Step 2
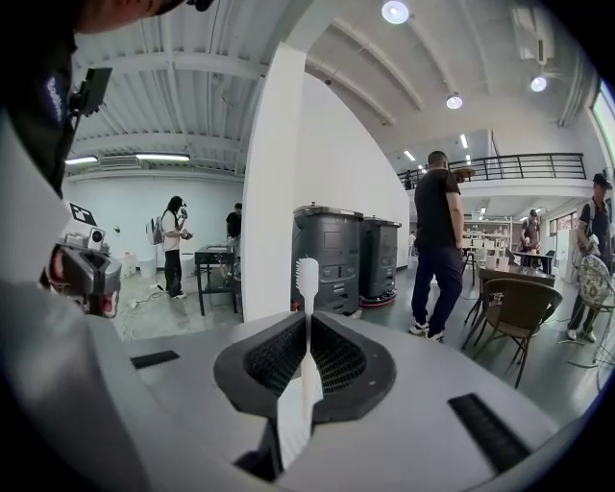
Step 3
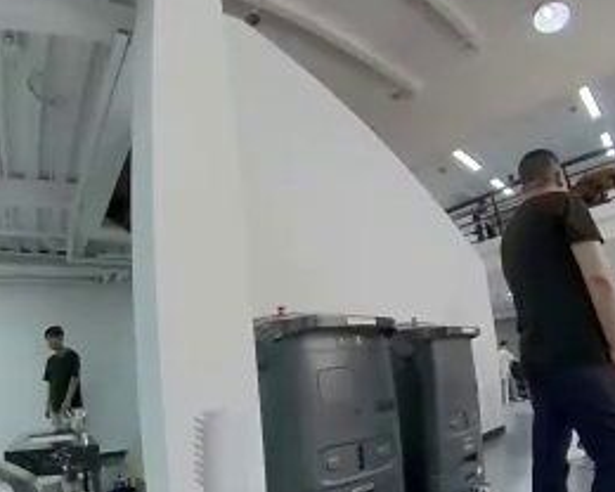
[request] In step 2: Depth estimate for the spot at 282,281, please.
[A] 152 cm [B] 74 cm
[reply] B
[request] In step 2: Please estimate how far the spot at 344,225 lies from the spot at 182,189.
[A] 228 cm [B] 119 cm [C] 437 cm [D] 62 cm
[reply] C
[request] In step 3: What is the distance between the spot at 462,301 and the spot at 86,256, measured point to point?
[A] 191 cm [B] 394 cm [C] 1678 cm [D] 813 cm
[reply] B
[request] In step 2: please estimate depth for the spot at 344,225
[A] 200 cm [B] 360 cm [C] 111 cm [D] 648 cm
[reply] C
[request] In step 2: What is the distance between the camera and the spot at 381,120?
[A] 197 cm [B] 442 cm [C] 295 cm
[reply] B
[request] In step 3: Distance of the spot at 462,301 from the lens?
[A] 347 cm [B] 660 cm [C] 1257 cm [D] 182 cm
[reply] A
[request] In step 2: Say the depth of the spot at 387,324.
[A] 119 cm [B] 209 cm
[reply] A
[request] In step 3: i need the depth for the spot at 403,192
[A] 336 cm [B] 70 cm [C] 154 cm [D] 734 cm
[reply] A
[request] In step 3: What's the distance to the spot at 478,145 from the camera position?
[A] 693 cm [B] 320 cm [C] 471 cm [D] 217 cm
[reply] A
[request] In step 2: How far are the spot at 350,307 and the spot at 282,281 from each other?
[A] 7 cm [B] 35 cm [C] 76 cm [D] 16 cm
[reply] C
